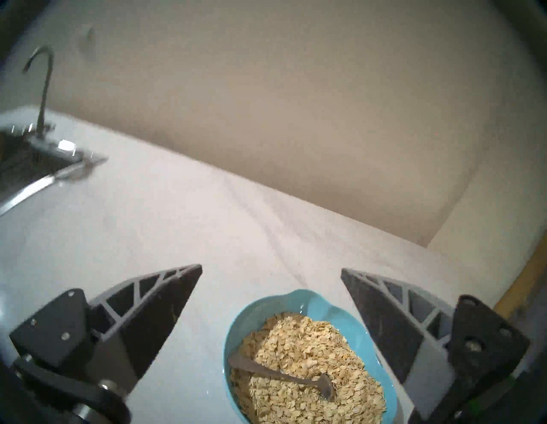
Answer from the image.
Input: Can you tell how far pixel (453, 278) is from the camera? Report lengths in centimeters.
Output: 81.7 centimeters
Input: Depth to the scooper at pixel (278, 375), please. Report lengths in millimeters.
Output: 231 millimeters
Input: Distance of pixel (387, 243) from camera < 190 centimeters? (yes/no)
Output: yes
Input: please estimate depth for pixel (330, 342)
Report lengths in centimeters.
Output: 29.6 centimeters
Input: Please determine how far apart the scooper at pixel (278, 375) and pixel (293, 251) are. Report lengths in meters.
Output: 0.321 meters
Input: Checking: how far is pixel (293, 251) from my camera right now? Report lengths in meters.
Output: 0.533 meters
